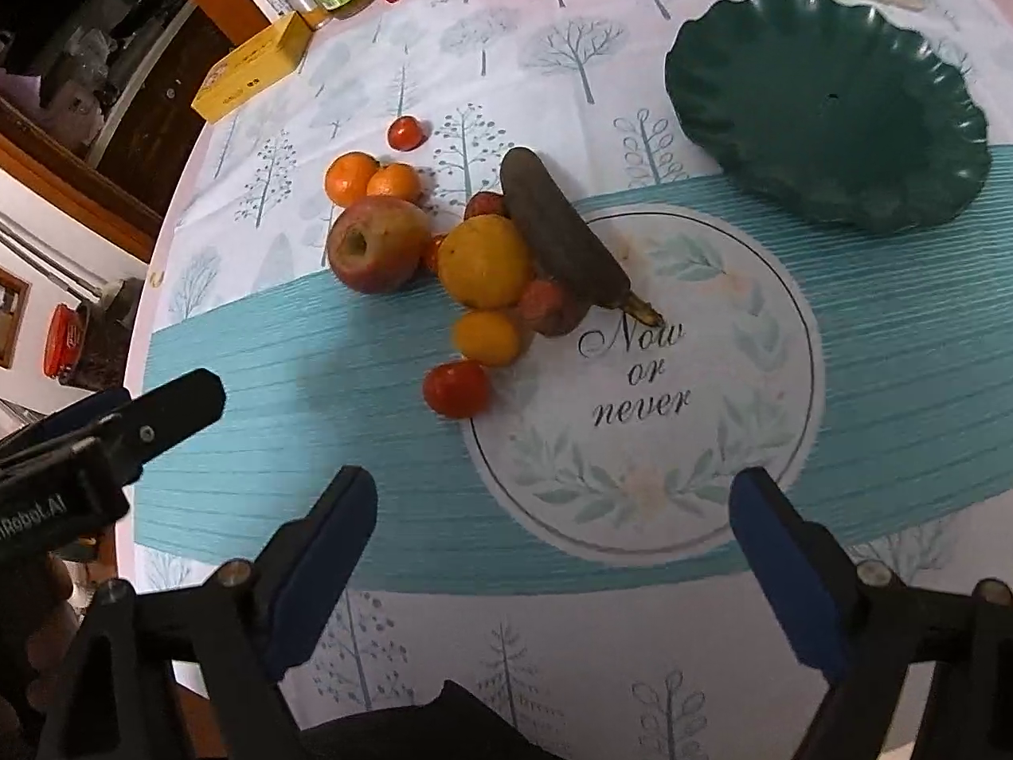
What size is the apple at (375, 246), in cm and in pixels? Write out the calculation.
Actual size ≈ 6.2 cm
Opposite edges: (356, 290), (396, 198)
Size in the image = sqrt((396 - 356)^2 + (290 - 198)^2) = 100 px
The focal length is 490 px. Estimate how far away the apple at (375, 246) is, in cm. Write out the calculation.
Depth = focal length * actual size / size in the image = 490 * 6.2 / 100 = 30.4 cm
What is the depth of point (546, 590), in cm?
23.3
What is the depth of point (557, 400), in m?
0.27
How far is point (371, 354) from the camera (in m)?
0.31
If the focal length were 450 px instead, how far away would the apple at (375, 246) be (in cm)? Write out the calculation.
Depth = focal length * actual size / size in the image = 450 * 6.2 / 100 = 27.9 cm
